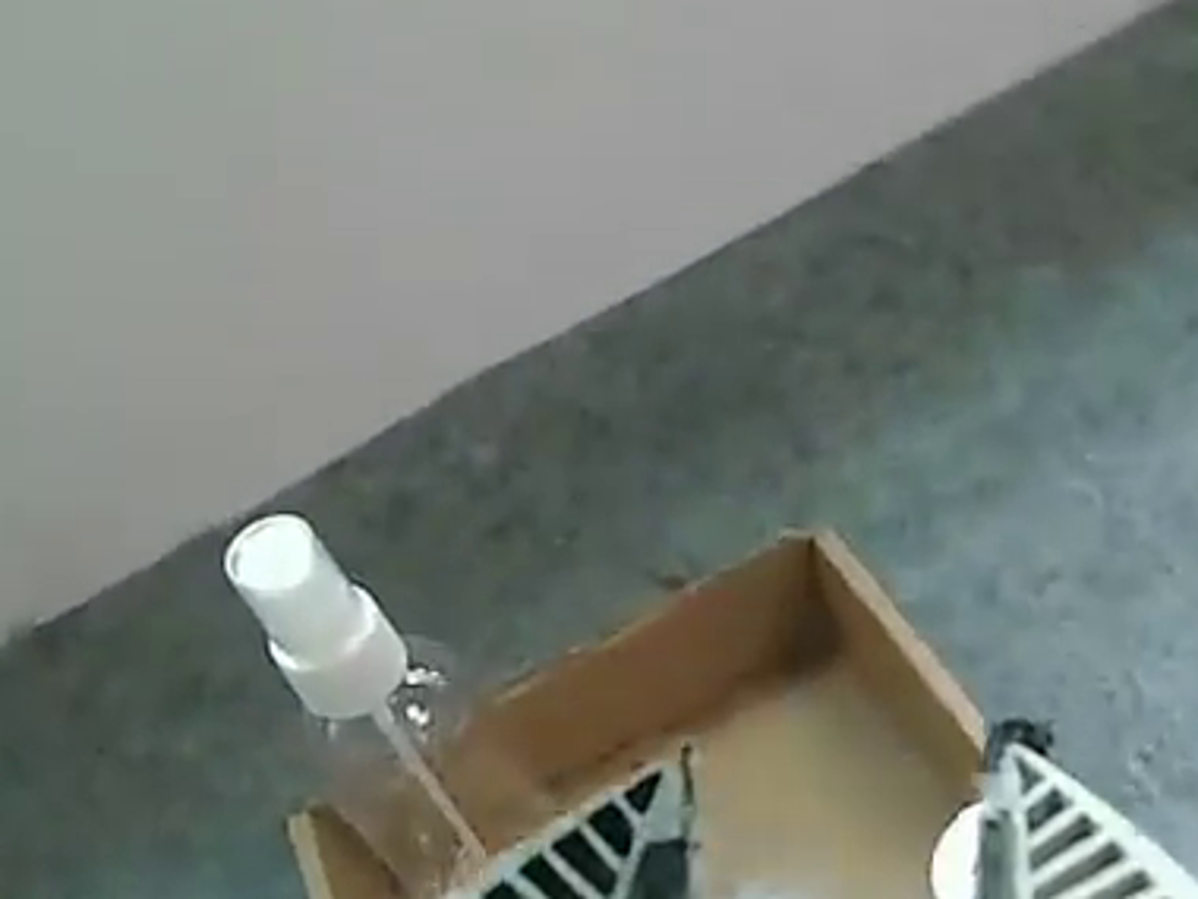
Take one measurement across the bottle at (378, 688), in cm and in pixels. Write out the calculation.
True span ~ 3.1 cm
Endpoints: (313, 731), (442, 647)
Span in pixels = sqrt((442 - 313)**2 + (731 - 647)**2) = 154 px
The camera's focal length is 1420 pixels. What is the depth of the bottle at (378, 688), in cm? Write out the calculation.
Distance from the camera = focal length * true span / span in pixels = 1420 * 3.1 / 154 = 28.6 cm
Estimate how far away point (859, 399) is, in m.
0.453
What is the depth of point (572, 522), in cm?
44.7
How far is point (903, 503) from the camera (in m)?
0.422
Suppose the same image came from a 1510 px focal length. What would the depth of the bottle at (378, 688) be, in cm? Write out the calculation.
Distance from the camera = focal length * true span / span in pixels = 1510 * 3.1 / 154 = 30.4 cm
